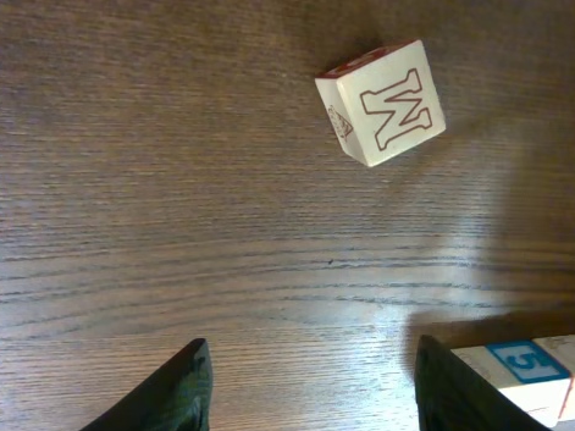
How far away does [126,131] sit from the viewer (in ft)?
0.466

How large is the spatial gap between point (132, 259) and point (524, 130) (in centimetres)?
17.3

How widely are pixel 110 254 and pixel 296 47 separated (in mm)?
103

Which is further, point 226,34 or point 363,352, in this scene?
point 363,352

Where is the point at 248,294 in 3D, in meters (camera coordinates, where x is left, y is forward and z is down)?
(0.016, 0.170, 0.034)

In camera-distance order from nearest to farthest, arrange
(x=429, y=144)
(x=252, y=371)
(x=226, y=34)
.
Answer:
(x=226, y=34) < (x=429, y=144) < (x=252, y=371)

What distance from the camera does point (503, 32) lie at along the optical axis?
15.2 cm

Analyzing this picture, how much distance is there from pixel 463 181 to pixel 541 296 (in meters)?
0.087

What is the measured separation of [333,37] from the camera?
0.143 meters

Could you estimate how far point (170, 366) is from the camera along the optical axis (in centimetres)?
7.8

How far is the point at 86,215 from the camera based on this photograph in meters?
0.149

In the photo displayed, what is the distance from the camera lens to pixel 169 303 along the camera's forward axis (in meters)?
0.165

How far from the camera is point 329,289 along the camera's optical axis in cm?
17.6

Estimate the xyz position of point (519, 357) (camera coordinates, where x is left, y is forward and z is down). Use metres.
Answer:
(-0.121, 0.196, 0.074)

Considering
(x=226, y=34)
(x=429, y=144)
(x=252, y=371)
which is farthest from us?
(x=252, y=371)

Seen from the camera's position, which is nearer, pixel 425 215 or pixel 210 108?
pixel 210 108

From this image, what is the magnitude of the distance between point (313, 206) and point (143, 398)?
0.349 ft

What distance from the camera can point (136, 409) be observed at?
0.064m

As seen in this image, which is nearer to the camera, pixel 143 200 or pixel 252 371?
pixel 143 200

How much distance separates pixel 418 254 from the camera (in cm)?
17.8

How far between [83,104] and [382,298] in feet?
0.470

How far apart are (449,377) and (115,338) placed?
0.457 feet

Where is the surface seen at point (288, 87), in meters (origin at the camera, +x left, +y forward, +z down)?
(-0.001, 0.146, -0.047)
